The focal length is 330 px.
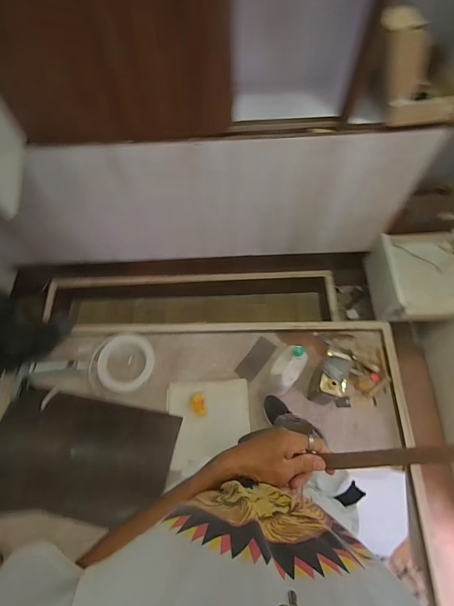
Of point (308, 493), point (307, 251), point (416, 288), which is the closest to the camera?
point (308, 493)

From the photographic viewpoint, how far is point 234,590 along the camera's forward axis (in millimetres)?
206

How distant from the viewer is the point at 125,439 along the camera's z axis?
4.501 feet

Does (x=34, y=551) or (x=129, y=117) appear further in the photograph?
(x=129, y=117)

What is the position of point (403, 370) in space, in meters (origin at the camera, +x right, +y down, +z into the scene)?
(1.011, 0.397, 1.903)

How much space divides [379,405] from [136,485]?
105.9 cm

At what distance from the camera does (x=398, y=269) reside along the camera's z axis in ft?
4.88

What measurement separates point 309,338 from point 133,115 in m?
1.12

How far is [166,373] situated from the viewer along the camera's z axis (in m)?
1.47

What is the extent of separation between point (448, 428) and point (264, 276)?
1.23 meters

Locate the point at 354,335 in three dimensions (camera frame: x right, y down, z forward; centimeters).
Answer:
(59.5, 15.7, 156.1)

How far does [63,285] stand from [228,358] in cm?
104.6

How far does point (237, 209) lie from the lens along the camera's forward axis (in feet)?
4.74

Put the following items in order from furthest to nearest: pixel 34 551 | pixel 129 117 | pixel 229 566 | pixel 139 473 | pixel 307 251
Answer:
pixel 307 251, pixel 139 473, pixel 129 117, pixel 34 551, pixel 229 566

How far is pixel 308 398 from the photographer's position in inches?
54.82

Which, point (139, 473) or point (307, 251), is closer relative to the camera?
point (139, 473)

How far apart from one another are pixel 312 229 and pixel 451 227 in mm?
594

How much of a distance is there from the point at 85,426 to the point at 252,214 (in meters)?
1.16

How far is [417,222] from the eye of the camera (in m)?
1.46

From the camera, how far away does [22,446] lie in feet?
4.46

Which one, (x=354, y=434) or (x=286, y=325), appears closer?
(x=354, y=434)

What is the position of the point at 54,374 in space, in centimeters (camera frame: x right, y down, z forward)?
(-77.7, 32.7, 146.9)

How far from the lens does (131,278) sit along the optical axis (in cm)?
188.6
